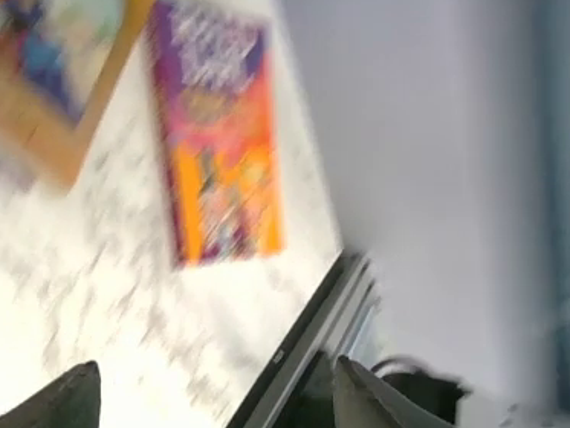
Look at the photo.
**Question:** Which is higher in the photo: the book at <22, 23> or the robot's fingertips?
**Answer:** The book at <22, 23>

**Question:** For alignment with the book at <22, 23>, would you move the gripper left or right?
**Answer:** Left

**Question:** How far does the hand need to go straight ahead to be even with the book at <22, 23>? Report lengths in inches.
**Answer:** 9.1 in

